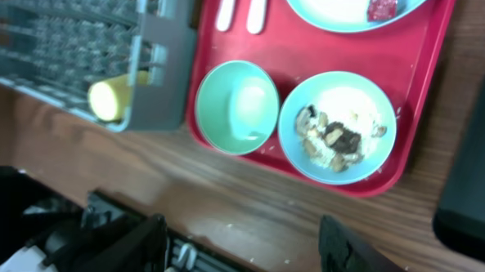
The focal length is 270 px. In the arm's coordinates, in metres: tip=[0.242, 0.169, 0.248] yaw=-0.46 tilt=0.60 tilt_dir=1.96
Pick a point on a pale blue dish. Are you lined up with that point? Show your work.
Pale blue dish: at (305, 95)
Going straight down, the gripper lands at: (336, 151)
Offset right in the image ~ -0.035 m
Offset up in the image ~ 0.064 m
Image right, in the arm's axes = (cos(yaw), sin(yaw)) = (cos(-0.46), sin(-0.46)) = (0.896, -0.444)
Image up, in the arm's axes = (-sin(yaw), cos(yaw)) = (0.444, 0.896)
Move = offset right * image right + offset up * image up = -0.035 * (0.896, -0.444) + 0.064 * (0.444, 0.896) = (-0.003, 0.073) m
Target = tip + move = (0.242, 0.169) + (-0.003, 0.073) = (0.239, 0.242) m
Length of the move = sqrt((-0.003)**2 + 0.073**2) = 0.073 m
Lined up (within 0.02 m)? 0.073 >= 0.02, so no
